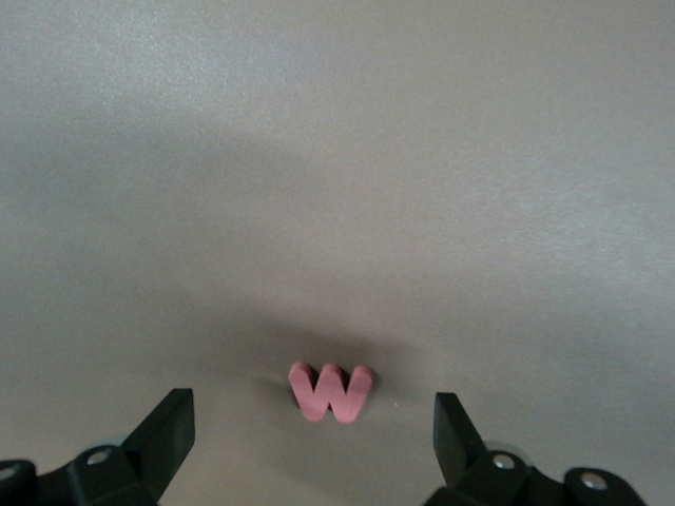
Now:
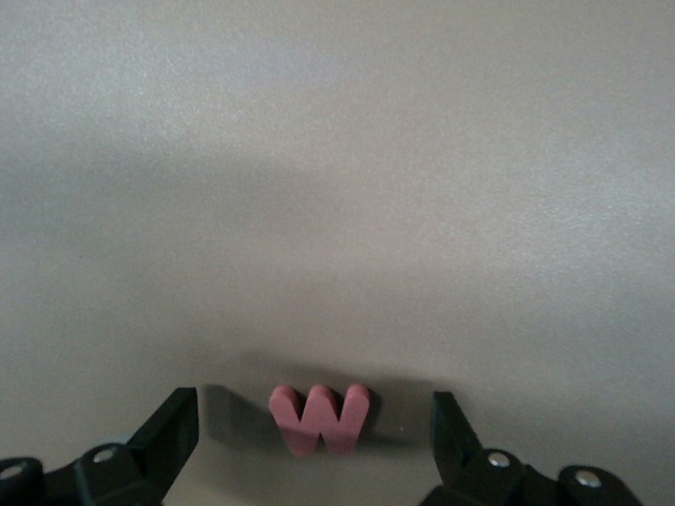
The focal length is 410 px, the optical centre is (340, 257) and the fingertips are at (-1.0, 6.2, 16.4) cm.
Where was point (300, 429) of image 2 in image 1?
[313, 399]
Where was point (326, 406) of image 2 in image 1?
[336, 381]
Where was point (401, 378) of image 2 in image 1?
[401, 362]
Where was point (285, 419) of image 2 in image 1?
[301, 389]
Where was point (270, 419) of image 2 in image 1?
[287, 387]
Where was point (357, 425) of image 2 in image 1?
[360, 398]
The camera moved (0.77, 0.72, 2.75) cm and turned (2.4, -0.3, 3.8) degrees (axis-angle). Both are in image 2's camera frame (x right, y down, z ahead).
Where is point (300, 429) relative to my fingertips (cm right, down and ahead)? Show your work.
Match in image 1: (313, 399)
Lens distortion: small
Without the rotation = (313, 399) rotated by (-2.4, 0.3, -3.8) degrees = (325, 420)
Disparity in x = 325 - 300 = 25 px
Pixels from centre = 325 - 340 = -15 px
Depth = (focal length × move right - pixels from centre × move ahead) / disparity = (410 × 0.77 - (-15) × 2.75) / 25 = (315.7 - (-41.25)) / 25 = 356.95 / 25 = 14.3 cm
Right of the camera = (x - centre x) × depth / focal length = (300 - 340) × 14.3 / 410 = -1.4 cm
Down from the camera = (y - centre y) × depth / focal length = (429 - 257) × 14.3 / 410 = 6.0 cm
From the fingertips = (right, down, depth) - fingertips = (-1.4, 6.0, 14.3) - (-1.0, 6.2, 16.4) = (-0.4, -0.2, -2.1) cm
Between the fingers? yes
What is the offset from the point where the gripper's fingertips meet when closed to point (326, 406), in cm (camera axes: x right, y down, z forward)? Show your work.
Match in image 1: (336, 381)
Lens distortion: small
Without the rotation = (336, 381) rotated by (-2.4, 0.3, -3.8) degrees = (347, 400)
Disparity in x = 347 - 326 = 21 px
Pixels from centre = 347 - 340 = 7 px
Depth = (focal length × move right - pixels from centre × move ahead) / disparity = (410 × 0.77 - 7 × 2.75) / 21 = (315.7 - 19.25) / 21 = 296.45 / 21 = 14.1 cm
Right of the camera = (x - centre x) × depth / focal length = (326 - 340) × 14.1 / 410 = -0.5 cm
Down from the camera = (y - centre y) × depth / focal length = (406 - 257) × 14.1 / 410 = 5.1 cm
From the fingertips = (right, down, depth) - fingertips = (-0.5, 5.1, 14.1) - (-1.0, 6.2, 16.4) = (0.5, -1.1, -2.3) cm
Between the fingers? maybe
